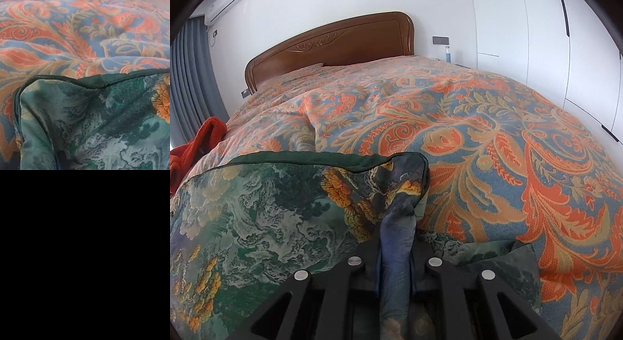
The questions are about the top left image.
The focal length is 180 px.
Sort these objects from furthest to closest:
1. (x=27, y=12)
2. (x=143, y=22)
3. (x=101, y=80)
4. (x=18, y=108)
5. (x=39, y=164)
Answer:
(x=143, y=22), (x=27, y=12), (x=101, y=80), (x=18, y=108), (x=39, y=164)

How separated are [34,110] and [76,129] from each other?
3.0 centimetres

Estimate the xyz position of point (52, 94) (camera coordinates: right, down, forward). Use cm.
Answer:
(-2.0, 0.5, 11.1)

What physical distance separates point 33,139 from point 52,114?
0.022 m

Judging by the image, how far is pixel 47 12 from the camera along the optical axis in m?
0.237

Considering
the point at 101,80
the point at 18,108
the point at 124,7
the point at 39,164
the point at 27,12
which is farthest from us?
the point at 124,7

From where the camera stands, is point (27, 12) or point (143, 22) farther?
point (143, 22)

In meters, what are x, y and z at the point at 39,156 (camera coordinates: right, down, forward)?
(-0.022, 0.036, 0.086)

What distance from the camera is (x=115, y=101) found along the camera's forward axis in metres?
0.123

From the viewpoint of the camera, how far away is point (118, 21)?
27.2cm

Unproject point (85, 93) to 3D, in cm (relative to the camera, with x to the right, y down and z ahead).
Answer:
(0.1, 0.6, 11.9)

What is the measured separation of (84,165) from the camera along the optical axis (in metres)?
0.103

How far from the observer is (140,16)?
0.322 metres

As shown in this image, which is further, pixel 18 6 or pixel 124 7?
pixel 124 7

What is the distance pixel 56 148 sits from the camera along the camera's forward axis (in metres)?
0.102

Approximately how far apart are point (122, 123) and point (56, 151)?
1.86 inches

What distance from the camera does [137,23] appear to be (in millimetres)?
291

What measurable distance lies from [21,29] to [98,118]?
0.130 m

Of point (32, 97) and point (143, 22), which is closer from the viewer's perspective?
point (32, 97)

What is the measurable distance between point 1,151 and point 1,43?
0.104m

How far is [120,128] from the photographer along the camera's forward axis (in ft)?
0.387

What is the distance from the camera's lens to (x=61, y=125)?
11.1cm
